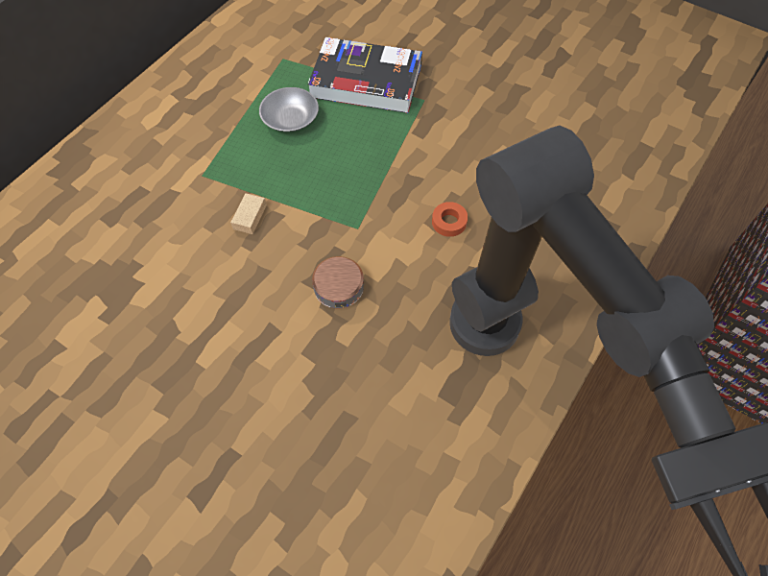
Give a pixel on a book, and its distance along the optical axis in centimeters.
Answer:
(366,75), 128.4 centimeters

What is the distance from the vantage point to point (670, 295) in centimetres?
73.1

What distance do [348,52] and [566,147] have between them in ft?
2.517

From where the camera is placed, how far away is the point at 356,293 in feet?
3.448

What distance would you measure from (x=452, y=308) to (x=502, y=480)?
273mm

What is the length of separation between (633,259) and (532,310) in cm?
36.0

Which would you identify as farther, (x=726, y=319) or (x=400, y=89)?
(x=726, y=319)

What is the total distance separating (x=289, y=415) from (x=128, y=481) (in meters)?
0.249

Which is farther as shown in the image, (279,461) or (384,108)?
(384,108)

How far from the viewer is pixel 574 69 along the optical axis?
133.8 centimetres

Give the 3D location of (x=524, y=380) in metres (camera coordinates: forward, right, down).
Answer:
(1.008, 0.220, 0.145)

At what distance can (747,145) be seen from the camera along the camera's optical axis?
7.896 ft

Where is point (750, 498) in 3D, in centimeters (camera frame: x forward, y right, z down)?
(179.0, 101.9, 58.6)

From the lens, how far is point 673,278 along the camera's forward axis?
75.2 centimetres

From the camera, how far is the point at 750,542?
1.735 m

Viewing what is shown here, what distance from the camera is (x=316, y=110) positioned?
1.250 metres

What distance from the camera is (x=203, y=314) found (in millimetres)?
1068

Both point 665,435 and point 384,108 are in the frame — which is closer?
point 384,108
